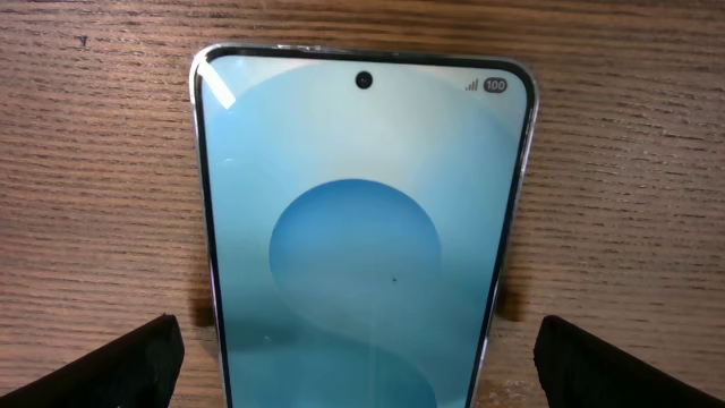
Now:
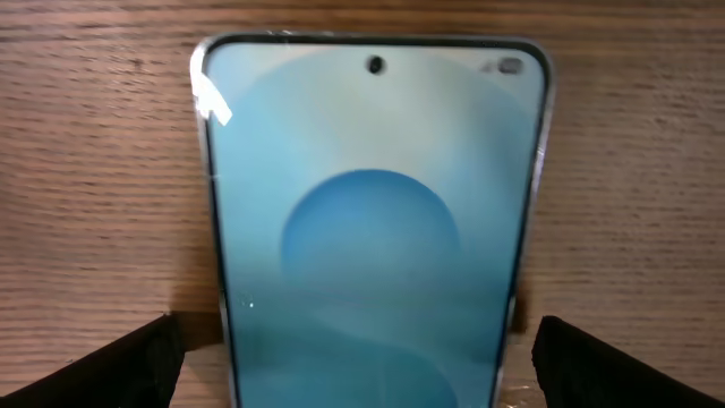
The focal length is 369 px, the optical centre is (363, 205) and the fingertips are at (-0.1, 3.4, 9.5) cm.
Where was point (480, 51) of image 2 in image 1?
[467, 70]
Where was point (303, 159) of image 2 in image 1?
[291, 168]
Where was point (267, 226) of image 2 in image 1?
[256, 228]
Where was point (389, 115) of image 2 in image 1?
[375, 128]
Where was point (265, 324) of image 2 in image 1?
[254, 318]
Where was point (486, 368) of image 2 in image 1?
[466, 368]
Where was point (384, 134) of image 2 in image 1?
[370, 146]
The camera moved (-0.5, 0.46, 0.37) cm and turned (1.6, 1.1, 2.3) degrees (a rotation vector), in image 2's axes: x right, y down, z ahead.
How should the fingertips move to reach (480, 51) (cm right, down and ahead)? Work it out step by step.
In image 1: (467, 70)
Lens distortion: small
With the camera's turn undone = (467, 70) rotated by (-1.6, -1.1, -2.3) degrees = (453, 78)
Shift in x = 453 - 480 = -27 px
Pixels from centre = 453 - 363 = 90 px
Depth = (focal length × move right - pixels from centre × move ahead) / shift = (369 × (-0.5) - 90 × 0.37) / (-27) = (-184.5 - 33.3) / (-27) = -217.8 / (-27) = 8.1 cm
Right of the camera = (x - centre x) × depth / focal length = (480 - 363) × 8.1 / 369 = 2.6 cm
Down from the camera = (y - centre y) × depth / focal length = (51 - 205) × 8.1 / 369 = -3.4 cm
Offset = (right, down, depth) - fingertips = (2.6, -3.4, 8.1) - (-0.1, 3.4, 9.5) = (2.7, -6.8, -1.4) cm
Between the fingers? no
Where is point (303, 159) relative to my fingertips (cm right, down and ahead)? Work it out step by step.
In image 1: (291, 168)
Lens distortion: small
With the camera's turn undone = (291, 168) rotated by (-1.6, -1.1, -2.3) degrees = (283, 181)
Shift in y = 181 - 159 = 22 px
Pixels from centre = 181 - 205 = -24 px
Depth = (focal length × move down - pixels from centre × move ahead) / shift = (369 × 0.46 - (-24) × 0.37) / 22 = (169.74 - (-8.88)) / 22 = 178.62 / 22 = 8.1 cm
Right of the camera = (x - centre x) × depth / focal length = (303 - 363) × 8.1 / 369 = -1.3 cm
Down from the camera = (y - centre y) × depth / focal length = (159 - 205) × 8.1 / 369 = -1.0 cm
Offset = (right, down, depth) - fingertips = (-1.3, -1.0, 8.1) - (-0.1, 3.4, 9.5) = (-1.2, -4.4, -1.4) cm
Between the fingers? no
